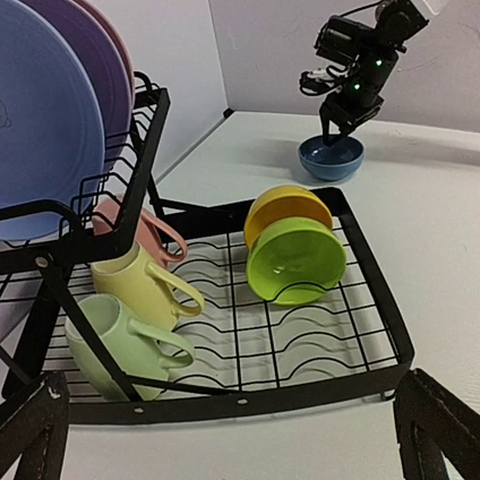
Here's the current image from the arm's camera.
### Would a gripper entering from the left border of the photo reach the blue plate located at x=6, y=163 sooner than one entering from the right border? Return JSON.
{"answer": "yes"}

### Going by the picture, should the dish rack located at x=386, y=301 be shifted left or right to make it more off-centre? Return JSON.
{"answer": "right"}

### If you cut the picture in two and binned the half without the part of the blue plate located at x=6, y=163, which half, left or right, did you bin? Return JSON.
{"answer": "right"}

